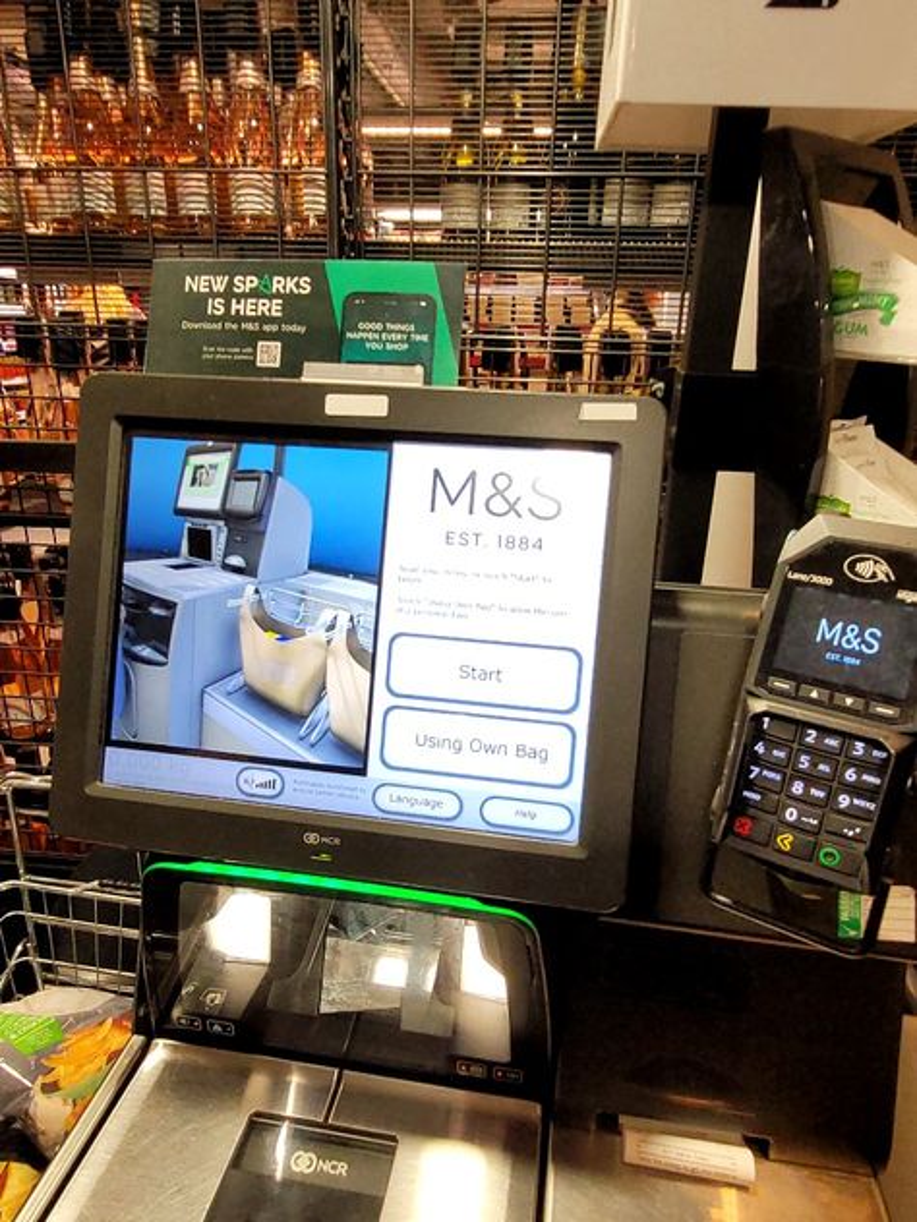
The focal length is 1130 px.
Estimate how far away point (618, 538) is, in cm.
65.8
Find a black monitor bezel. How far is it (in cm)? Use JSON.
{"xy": [343, 832], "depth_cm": 68.3}
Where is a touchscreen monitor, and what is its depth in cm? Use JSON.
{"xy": [376, 637], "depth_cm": 69.4}
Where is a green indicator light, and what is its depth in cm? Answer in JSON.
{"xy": [341, 888], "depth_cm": 70.8}
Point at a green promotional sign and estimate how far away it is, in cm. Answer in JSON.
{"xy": [304, 318], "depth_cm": 83.4}
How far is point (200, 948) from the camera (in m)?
0.785
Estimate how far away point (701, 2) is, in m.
0.710
